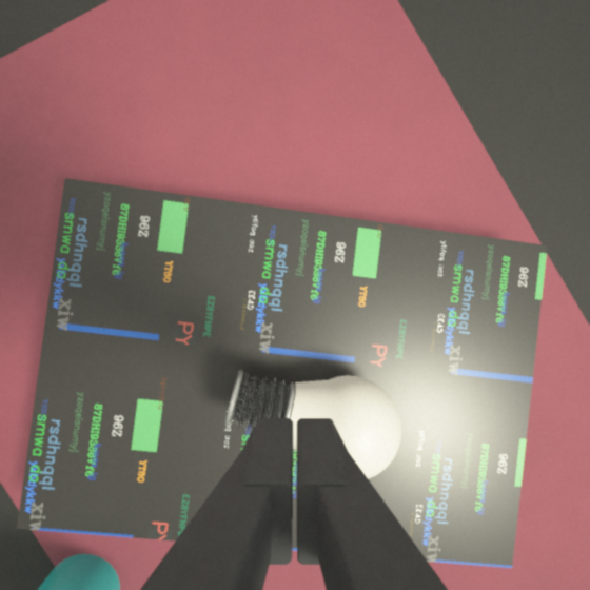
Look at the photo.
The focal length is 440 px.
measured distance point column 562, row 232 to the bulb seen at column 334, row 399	18.5 centimetres
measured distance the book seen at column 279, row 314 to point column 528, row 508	19.2 centimetres
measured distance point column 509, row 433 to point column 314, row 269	13.2 centimetres
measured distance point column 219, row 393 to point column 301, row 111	16.4 centimetres
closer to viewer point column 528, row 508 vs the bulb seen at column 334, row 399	the bulb seen at column 334, row 399
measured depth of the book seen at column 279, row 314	21.9 centimetres
